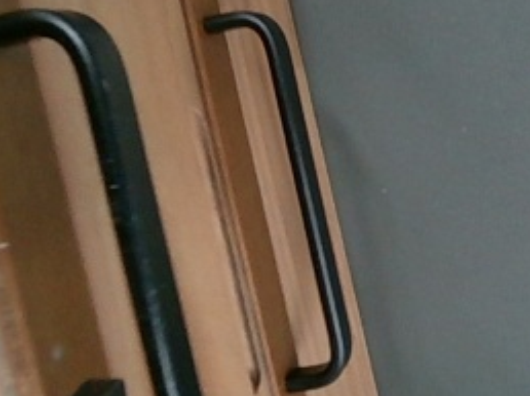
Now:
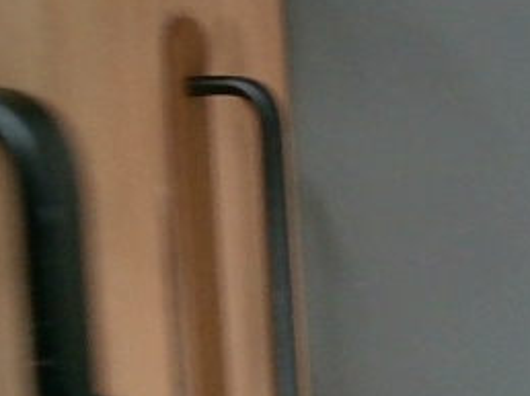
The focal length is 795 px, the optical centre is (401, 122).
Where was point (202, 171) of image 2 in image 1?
[226, 96]
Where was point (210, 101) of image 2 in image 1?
[226, 38]
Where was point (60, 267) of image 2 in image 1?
[118, 121]
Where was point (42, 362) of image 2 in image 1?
[116, 187]
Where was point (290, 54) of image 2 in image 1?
out of view
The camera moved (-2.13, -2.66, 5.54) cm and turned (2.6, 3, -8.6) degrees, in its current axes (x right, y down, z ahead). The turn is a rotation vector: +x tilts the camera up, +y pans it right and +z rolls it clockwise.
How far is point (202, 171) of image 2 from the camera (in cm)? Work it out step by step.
Same point in image 1: (226, 96)
Lens distortion: small
Without the rotation = (226, 96) rotated by (-2.6, -3, 8.6) degrees = (185, 103)
Disparity in y = 103 - 171 = -68 px
Pixels from centre = 103 - 122 = -19 px
Depth = (focal length · move down - pixels from centre · move ahead) / disparity = (795 · (-2.66) - (-19) · 5.54) / (-68) = (-2114.7 - (-105.26)) / (-68) = -2009.44 / (-68) = 29.6 cm
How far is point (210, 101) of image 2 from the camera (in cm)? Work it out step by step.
Same point in image 1: (226, 38)
Lens distortion: small
Without the rotation = (226, 38) rotated by (-2.6, -3, 8.6) degrees = (195, 45)
Disparity in y = 45 - 101 = -56 px
Pixels from centre = 45 - 122 = -77 px
Depth = (focal length · move down - pixels from centre · move ahead) / disparity = (795 · (-2.66) - (-77) · 5.54) / (-56) = (-2114.7 - (-426.58)) / (-56) = -1688.12 / (-56) = 30.1 cm
